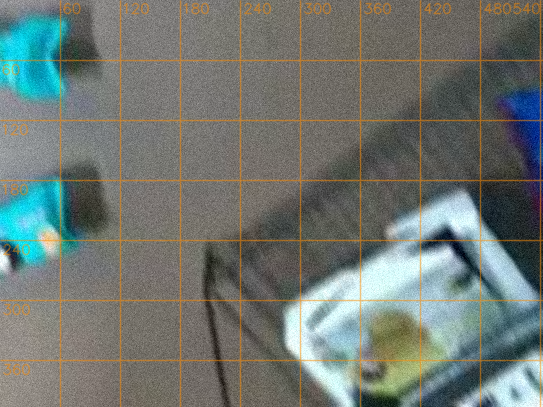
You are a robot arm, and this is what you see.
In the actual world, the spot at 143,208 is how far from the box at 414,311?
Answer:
Around 8.0 in
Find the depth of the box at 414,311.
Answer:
Around 22.2 in
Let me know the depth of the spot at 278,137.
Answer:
Around 23.0 in
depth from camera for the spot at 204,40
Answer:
Around 21.9 in
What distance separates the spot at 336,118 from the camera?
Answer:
Around 22.8 in
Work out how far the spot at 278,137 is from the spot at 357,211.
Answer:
Around 3.1 in
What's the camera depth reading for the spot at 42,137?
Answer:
Around 22.9 in
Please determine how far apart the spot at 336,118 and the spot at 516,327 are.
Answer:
Around 7.2 in
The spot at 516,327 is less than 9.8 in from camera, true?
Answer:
Nope
